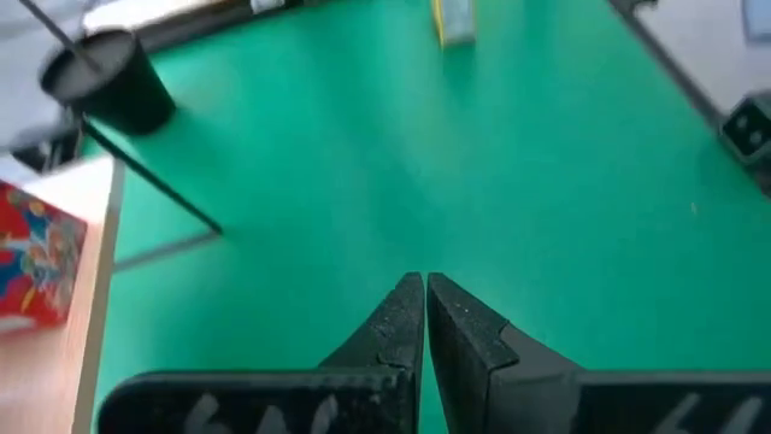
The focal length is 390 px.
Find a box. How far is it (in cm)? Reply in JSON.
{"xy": [41, 233], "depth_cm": 23.1}
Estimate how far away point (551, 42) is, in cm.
46.3
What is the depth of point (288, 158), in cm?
45.5
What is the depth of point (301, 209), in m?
0.418
